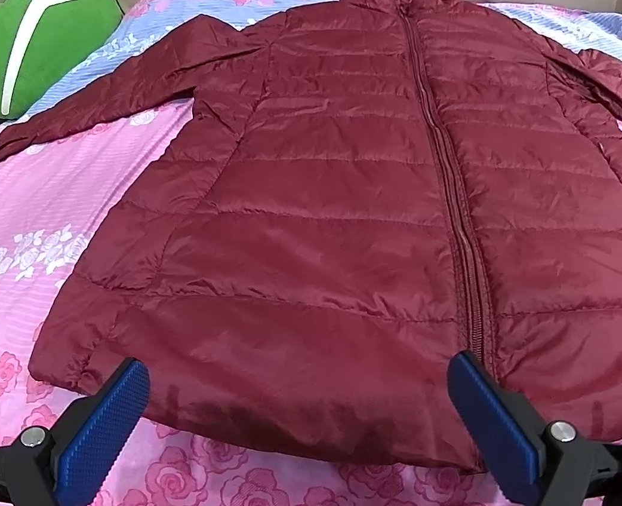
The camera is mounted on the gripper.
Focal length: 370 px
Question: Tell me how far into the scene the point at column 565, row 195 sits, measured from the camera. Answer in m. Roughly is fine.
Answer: About 0.23 m

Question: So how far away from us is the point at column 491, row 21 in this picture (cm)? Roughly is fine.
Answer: About 41 cm

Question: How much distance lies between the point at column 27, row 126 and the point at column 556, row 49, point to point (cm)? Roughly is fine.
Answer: About 81 cm

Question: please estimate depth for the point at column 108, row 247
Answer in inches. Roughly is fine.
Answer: About 9 in

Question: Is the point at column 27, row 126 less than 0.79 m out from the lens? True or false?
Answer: True

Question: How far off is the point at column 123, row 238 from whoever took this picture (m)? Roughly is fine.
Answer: About 0.23 m

